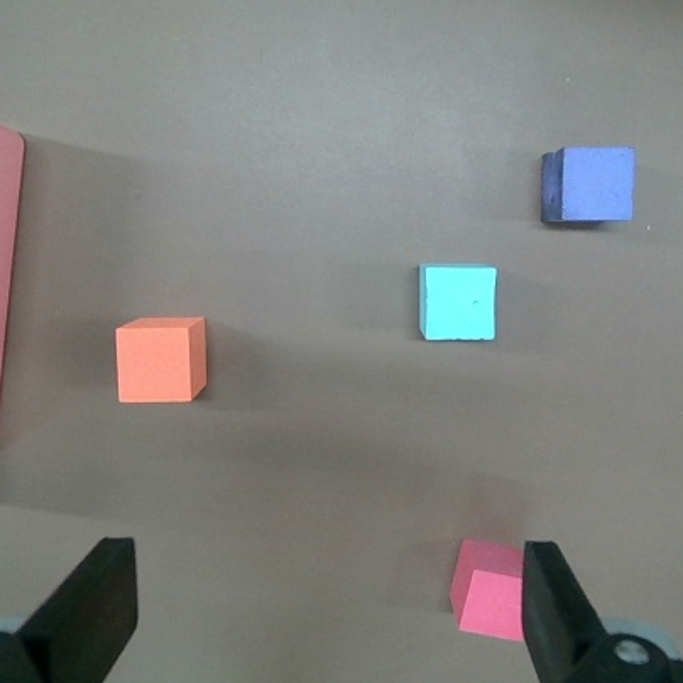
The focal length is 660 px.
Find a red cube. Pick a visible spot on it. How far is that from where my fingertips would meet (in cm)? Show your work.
Where the fingertips would meet: at (332, 556), depth ~ 16.4 cm
Red cube: at (489, 594), depth ~ 56.8 cm
Ahead = object depth - fingertip depth = 56.8 - 16.4 = 40.4 cm
Right of the fingertips ~ 11.1 cm
Down from the fingertips ~ 18.7 cm
Straight-line distance = sqrt(ahead**2 + right**2 + down**2) = sqrt(40.4**2 + 11.1**2 + 18.7**2) = 45.9 cm
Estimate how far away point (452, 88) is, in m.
0.575
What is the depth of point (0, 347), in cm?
58.3
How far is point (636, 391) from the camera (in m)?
0.614
